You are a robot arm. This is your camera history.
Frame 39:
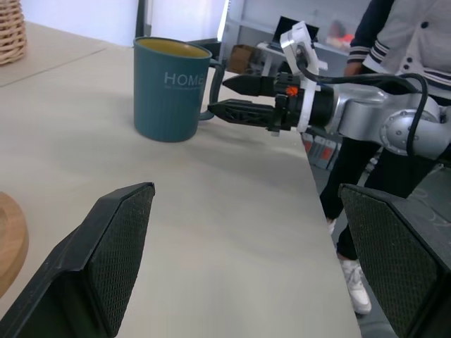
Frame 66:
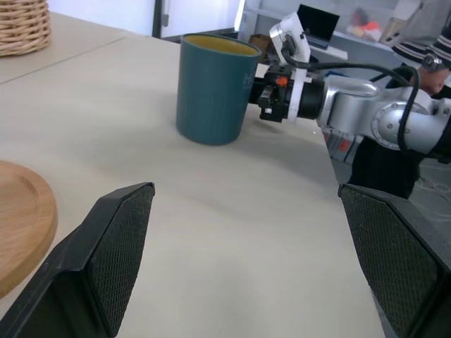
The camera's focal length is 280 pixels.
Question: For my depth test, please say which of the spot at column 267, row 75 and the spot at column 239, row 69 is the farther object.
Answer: the spot at column 267, row 75

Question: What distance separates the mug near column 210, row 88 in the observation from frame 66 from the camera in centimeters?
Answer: approx. 27.7 centimetres

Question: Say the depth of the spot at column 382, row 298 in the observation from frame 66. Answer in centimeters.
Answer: approx. 7.3 centimetres

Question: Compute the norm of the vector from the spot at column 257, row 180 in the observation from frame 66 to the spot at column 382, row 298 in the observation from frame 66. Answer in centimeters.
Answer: approx. 20.6 centimetres

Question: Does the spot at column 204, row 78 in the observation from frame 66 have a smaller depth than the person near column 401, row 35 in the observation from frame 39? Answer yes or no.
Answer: yes

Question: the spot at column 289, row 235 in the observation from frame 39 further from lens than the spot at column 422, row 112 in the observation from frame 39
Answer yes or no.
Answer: no

